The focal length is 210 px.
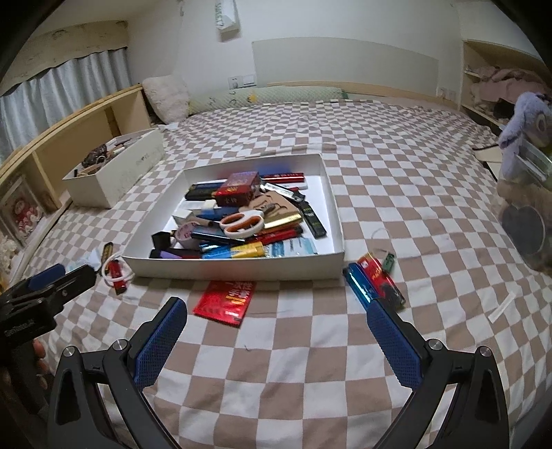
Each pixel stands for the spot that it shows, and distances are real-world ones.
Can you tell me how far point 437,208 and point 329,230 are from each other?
0.23m

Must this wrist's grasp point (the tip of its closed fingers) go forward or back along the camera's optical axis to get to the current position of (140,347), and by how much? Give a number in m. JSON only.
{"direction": "back", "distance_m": 0.067}

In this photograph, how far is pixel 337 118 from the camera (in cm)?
71.8

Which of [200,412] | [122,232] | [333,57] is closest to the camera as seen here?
[200,412]

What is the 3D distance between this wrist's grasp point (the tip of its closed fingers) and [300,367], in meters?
0.10

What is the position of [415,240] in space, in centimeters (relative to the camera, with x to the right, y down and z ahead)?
(20.6, 0.4, 27.2)

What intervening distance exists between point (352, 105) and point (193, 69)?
3.205ft

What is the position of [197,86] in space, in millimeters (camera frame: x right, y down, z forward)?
(-509, -950, 1021)

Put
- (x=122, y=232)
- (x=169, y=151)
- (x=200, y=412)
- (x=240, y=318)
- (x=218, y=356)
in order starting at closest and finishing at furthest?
(x=200, y=412) → (x=218, y=356) → (x=240, y=318) → (x=122, y=232) → (x=169, y=151)

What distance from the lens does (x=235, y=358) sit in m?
0.19

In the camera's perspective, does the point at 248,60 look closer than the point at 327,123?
No

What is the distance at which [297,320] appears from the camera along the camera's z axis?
217 mm

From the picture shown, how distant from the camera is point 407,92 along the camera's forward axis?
911 mm

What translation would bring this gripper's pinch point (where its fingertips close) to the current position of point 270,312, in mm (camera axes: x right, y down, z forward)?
(-10, 47, 99)

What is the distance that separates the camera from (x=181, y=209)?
347 mm

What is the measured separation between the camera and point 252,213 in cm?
30.1

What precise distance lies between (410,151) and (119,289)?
743 mm

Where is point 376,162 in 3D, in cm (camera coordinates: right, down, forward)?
(23.7, -18.2, 45.4)

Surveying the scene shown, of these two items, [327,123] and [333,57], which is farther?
[333,57]

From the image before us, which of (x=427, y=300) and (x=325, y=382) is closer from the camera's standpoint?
(x=325, y=382)

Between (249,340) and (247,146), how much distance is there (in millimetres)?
533

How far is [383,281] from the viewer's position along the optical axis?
0.22 m

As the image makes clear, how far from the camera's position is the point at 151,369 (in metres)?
0.06

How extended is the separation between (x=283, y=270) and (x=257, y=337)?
8.0 cm

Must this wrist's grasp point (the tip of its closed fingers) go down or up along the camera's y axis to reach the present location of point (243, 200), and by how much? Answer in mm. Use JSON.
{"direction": "up", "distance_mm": 93}

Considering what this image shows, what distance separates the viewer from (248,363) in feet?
0.60

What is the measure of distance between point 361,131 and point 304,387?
2.315ft
